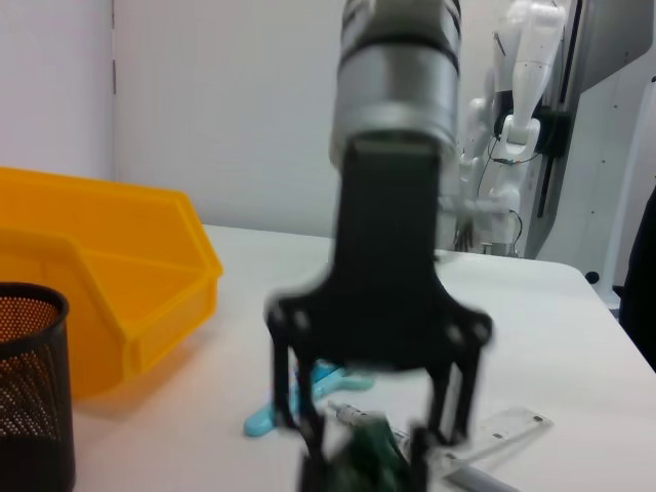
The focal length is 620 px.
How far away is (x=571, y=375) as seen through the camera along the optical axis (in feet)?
1.68

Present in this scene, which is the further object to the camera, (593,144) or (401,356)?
(593,144)

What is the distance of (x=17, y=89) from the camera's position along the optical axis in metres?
0.61

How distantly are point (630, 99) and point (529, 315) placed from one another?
58.55 inches

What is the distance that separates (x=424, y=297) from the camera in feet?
0.80

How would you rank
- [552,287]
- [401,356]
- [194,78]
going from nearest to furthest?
[401,356] < [552,287] < [194,78]

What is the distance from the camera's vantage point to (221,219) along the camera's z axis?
2.849ft

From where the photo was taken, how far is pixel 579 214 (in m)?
1.98

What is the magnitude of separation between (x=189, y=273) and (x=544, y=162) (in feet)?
5.59

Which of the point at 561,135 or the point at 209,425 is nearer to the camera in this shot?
the point at 209,425

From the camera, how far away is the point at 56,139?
2.301ft

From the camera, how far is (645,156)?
249.5 centimetres

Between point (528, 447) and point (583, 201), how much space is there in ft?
5.64

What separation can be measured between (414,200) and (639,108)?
6.156 ft

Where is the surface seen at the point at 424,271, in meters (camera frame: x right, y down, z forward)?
(0.040, 0.009, 0.243)

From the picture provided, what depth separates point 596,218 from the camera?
197.3 cm

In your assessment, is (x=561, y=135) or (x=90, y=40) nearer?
(x=90, y=40)

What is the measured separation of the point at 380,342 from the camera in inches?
9.47

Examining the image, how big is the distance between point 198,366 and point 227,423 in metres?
0.08

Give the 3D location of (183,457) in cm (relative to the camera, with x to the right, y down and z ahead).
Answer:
(-8.2, 12.5, 37.6)

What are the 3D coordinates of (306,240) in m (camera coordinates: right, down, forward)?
(-0.018, -0.011, 0.809)

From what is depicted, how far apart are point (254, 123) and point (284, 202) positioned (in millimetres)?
112

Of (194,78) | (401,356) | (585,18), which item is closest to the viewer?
(401,356)
